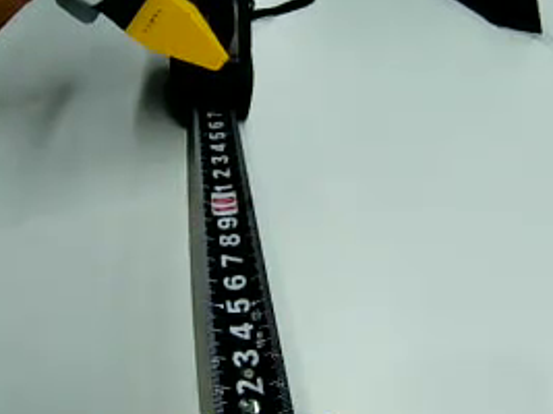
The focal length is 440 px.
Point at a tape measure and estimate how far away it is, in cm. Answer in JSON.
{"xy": [249, 410], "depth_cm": 11.3}
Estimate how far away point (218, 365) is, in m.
0.124
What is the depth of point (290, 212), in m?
0.200
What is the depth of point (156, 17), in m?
0.188
